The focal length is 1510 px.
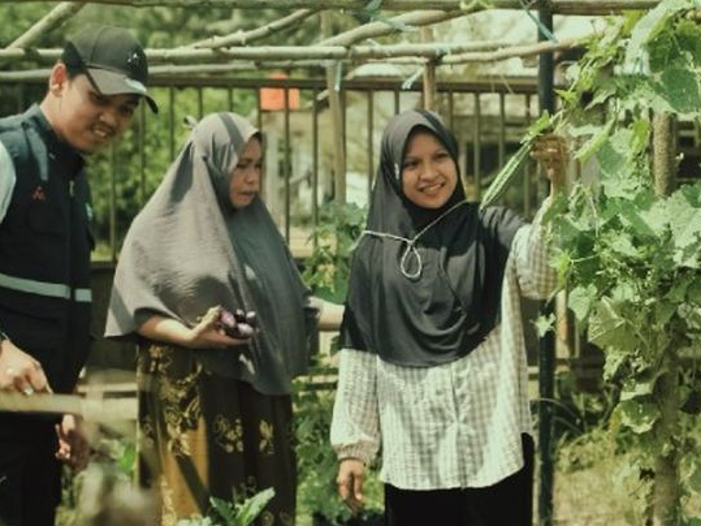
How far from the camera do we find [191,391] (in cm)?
453

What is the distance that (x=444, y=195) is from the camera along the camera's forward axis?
4.22 m

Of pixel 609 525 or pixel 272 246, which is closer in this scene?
pixel 272 246

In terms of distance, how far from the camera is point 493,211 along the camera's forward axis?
4.29 metres

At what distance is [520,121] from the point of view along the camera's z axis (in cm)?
1084

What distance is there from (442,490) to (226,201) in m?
1.13

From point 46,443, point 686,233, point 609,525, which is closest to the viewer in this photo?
point 686,233

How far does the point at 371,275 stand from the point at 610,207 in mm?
1054

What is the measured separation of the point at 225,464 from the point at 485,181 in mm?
5388

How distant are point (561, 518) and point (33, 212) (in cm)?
360

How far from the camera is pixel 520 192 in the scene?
388 inches

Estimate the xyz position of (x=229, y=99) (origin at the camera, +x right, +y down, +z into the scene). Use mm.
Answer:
(-608, -821, 7602)

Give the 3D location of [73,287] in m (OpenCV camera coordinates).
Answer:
(-0.74, 0.06, 4.04)

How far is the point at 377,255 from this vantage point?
4.36 metres

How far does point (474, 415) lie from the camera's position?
4142 mm

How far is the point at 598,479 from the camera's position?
23.6 ft

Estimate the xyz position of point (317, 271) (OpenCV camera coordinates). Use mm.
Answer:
(-118, 31, 5465)

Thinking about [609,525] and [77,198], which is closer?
[77,198]

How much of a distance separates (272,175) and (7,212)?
8271 millimetres

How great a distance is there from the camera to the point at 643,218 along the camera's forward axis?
136 inches

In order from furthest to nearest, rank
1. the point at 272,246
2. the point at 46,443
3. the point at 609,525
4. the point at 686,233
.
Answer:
the point at 609,525, the point at 272,246, the point at 46,443, the point at 686,233

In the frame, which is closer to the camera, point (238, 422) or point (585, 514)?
point (238, 422)

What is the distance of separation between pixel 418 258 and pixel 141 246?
35.8 inches
